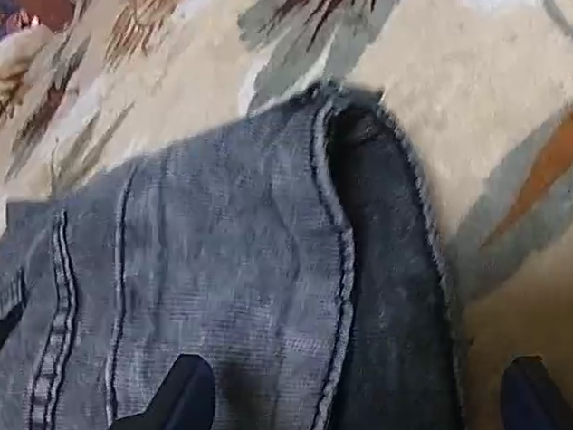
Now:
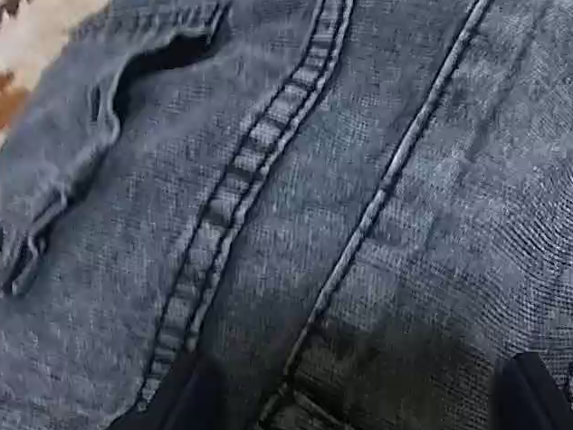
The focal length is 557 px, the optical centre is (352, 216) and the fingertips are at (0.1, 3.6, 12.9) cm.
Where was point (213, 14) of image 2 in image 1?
[17, 283]
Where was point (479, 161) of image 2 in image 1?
[156, 351]
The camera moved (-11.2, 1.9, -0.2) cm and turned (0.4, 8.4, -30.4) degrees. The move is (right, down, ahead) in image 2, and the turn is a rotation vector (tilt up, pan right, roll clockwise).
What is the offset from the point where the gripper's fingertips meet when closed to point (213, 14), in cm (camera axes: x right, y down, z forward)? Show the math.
Match in image 1: (17, 283)
Lens distortion: too large to triangulate
Depth by eye: about 17.7 cm
Right of the camera: about -4.8 cm
Down from the camera: about -6.9 cm
Offset = (right, down, depth) - fingertips = (-4.8, -6.9, 17.7) - (0.1, 3.6, 12.9) = (-4.9, -10.5, 4.8) cm
Is that point where the fingertips would close? no
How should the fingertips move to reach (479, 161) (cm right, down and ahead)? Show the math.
Match in image 1: (156, 351)
Lens distortion: large, but it mostly cancels out here
With the camera's turn undone = (156, 351) rotated by (-0.4, -8.4, 30.4) degrees = (15, 216)
Parallax in x = 15 - 479 = -464 px
Pixels from centre = 15 - 352 = -337 px
Depth = (focal length * move right - pixels from centre * move ahead) / parallax = (557 * (-11.2) - (-337) * (-0.2)) / (-464) = (-6238.4 - 67.4) / (-464) = -6305.8 / (-464) = 13.6 cm
Right of the camera = (x - centre x) * depth / focal length = (479 - 352) * 13.6 / 557 = 3.1 cm
Down from the camera = (y - centre y) * depth / focal length = (161 - 216) * 13.6 / 557 = -1.3 cm
Offset = (right, down, depth) - fingertips = (3.1, -1.3, 13.6) - (0.1, 3.6, 12.9) = (3.0, -4.9, 0.7) cm
Is that point where the fingertips would close? no
